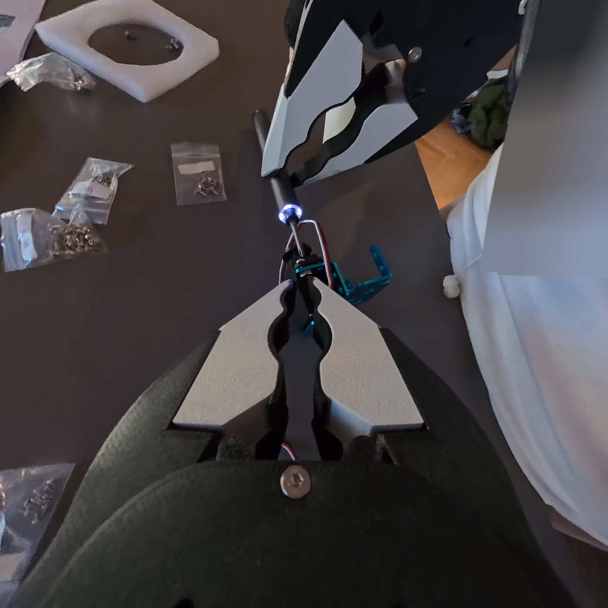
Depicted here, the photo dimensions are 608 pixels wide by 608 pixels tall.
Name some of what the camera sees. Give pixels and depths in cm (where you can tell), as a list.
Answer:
- small black servo block (304,296)
- blue metal bracket (364,290): 16.0 cm
- dark table (164,312): 18.1 cm
- screwdriver (283,194): 17.8 cm

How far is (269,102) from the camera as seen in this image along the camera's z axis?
10.95 inches

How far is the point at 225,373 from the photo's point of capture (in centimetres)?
7.8

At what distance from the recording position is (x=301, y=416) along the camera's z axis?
0.573ft

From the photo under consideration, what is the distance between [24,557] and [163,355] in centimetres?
11.0

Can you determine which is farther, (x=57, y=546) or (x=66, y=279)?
(x=66, y=279)

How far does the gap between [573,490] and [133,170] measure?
388 mm

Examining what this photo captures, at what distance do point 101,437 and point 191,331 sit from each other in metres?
0.08

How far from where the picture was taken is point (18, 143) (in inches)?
8.04

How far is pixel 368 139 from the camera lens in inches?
6.37

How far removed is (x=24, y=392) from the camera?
150 mm

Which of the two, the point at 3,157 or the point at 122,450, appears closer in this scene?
the point at 122,450

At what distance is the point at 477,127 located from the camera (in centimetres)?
210.6

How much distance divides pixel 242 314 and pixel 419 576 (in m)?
0.09

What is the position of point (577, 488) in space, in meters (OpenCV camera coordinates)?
(0.165, 0.111, 0.154)

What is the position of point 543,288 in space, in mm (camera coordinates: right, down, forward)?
(158, -10, 169)

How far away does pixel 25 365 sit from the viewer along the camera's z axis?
155 millimetres

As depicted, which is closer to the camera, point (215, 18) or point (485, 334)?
point (485, 334)
